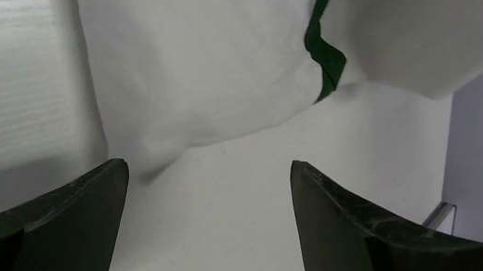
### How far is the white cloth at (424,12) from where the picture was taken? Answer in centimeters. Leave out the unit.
26

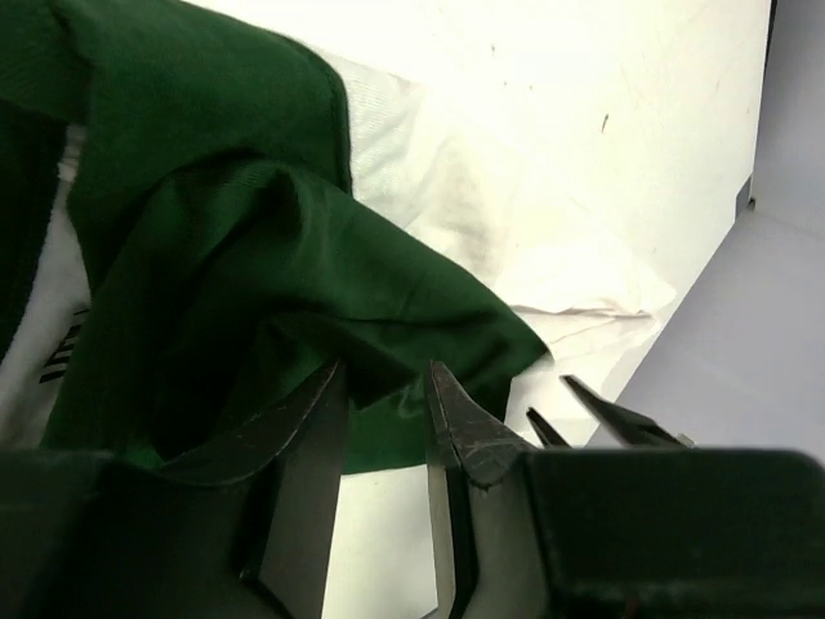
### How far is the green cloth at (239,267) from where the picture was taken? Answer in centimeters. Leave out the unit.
13

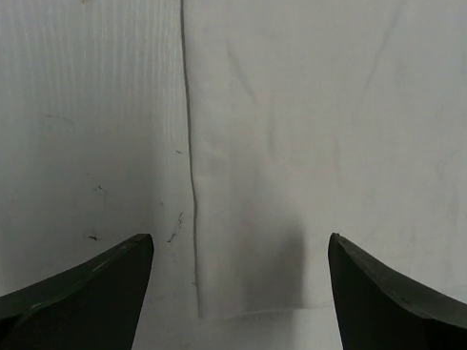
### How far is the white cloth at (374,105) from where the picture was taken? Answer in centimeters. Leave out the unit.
17

